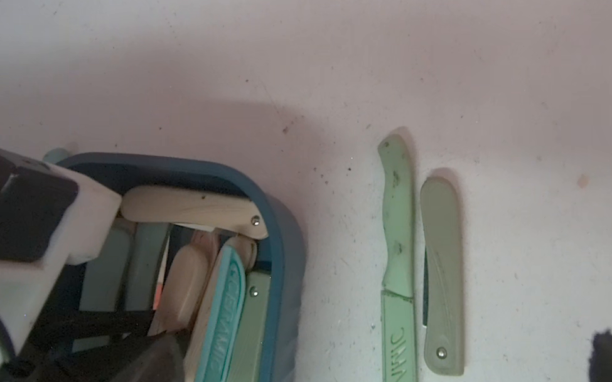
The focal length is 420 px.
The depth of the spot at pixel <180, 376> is 11 centimetres.
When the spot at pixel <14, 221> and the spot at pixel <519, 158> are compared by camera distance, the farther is the spot at pixel <519, 158>.
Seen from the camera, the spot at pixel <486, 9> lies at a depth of 25 centimetres.
